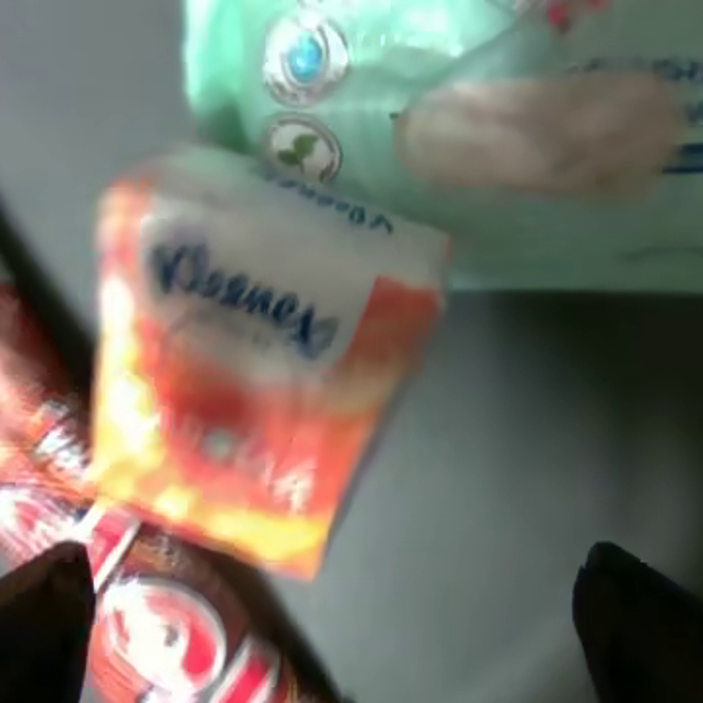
- From this photo, how wide is the orange packet at (274, 295)? Round it.
- Roughly 5 cm.
- What is the direct line distance between the orange packet at (274, 295) and the green packet at (625, 137)? Round it.
- Roughly 6 cm.
